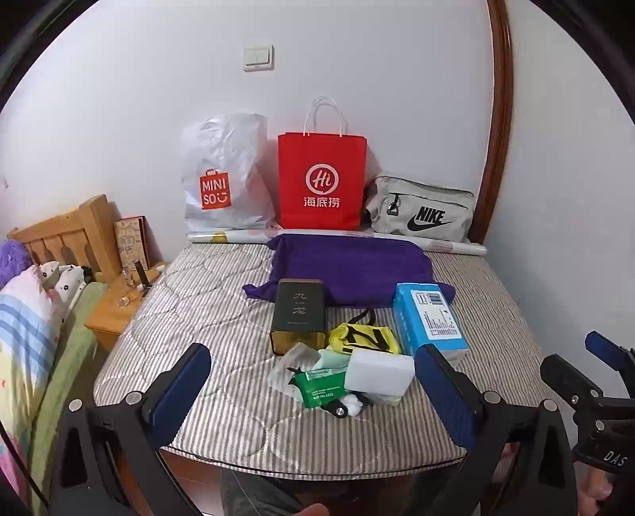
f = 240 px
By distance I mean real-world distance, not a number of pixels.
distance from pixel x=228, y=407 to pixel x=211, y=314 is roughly 19.1 cm
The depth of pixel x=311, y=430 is 27.0 cm.
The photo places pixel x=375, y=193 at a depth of 65.6 cm.
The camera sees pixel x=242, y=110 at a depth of 57.1 cm.
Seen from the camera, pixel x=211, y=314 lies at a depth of 42.6 cm.
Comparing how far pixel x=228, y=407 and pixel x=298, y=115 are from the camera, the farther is pixel x=298, y=115.
